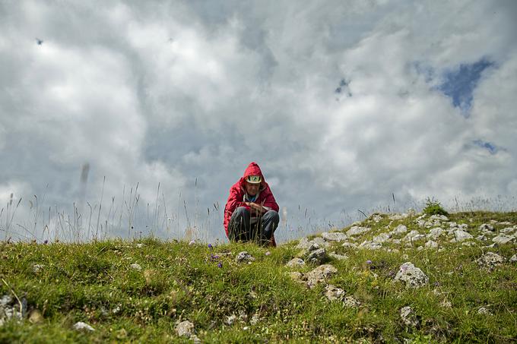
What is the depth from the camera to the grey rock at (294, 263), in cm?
692.2
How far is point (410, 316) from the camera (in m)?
5.164
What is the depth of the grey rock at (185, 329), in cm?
427.7
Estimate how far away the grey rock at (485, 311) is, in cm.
556.2
